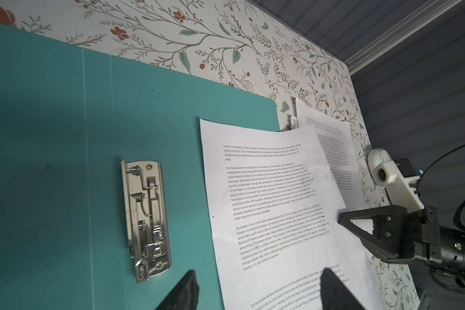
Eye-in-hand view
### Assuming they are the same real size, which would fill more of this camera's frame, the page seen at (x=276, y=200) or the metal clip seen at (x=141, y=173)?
The metal clip.

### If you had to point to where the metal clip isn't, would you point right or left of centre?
Right.

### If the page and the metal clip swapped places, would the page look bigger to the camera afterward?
Yes.

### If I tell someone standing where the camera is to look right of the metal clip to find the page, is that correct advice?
Yes.

